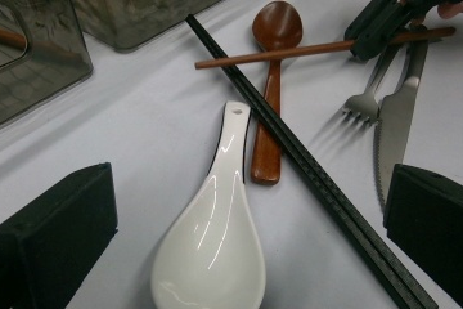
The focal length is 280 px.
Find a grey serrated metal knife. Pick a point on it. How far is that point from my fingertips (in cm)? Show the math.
Where the fingertips would meet: pixel (248, 173), depth ≈ 11.4 cm
Grey serrated metal knife: pixel (392, 129), depth ≈ 18.1 cm
Forward = object depth - fingertip depth = 18.1 - 11.4 = 6.7 cm
Right of the fingertips ≈ 10.0 cm
Down from the fingertips ≈ -2.4 cm
Distance = sqrt(forward^2 + right^2 + down^2) = sqrt(6.7^2 + 10.0^2 + (-2.4)^2) = 12.3 cm
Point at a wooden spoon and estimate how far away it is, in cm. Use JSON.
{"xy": [277, 27], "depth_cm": 22.6}
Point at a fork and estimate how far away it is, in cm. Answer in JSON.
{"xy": [360, 106], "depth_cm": 19.3}
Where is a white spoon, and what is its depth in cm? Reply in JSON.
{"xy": [208, 274], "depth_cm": 10.5}
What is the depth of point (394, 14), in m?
0.20
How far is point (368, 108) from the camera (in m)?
0.19
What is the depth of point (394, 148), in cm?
17.2
